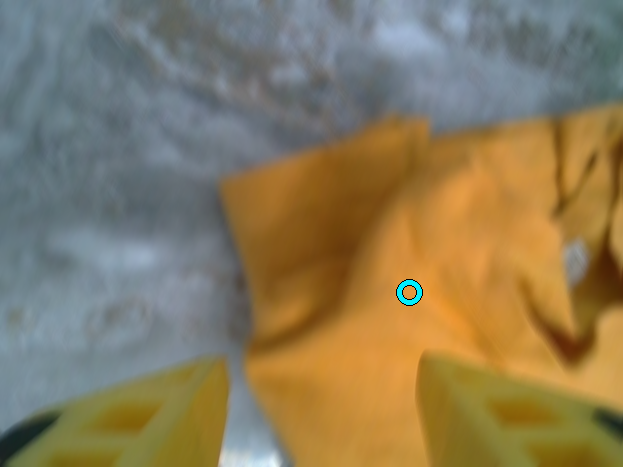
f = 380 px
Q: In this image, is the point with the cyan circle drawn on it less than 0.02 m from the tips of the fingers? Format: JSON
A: {"result": false}
